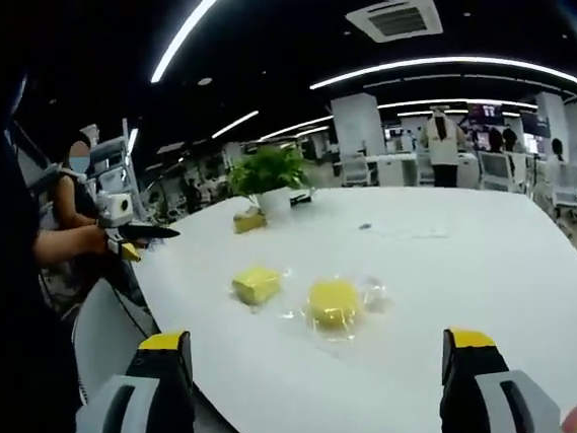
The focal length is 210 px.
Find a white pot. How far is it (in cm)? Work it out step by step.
Pixel: (275, 205)
Edge pixels: (260, 209), (289, 202)
Size in pixels = √((289 - 260)² + (209 - 202)²) = 30 px
Physical size ≈ 12.6 cm
Depth = focal length × physical size / size in pixels = 210 × 12.6 / 30 = 88.2 cm
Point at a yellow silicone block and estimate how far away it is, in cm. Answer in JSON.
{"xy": [257, 284], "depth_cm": 38.5}
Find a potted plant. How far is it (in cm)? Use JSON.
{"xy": [266, 174], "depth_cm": 81.1}
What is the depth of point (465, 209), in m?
0.626
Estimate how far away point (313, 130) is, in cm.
510.6
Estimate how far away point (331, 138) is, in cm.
513.3
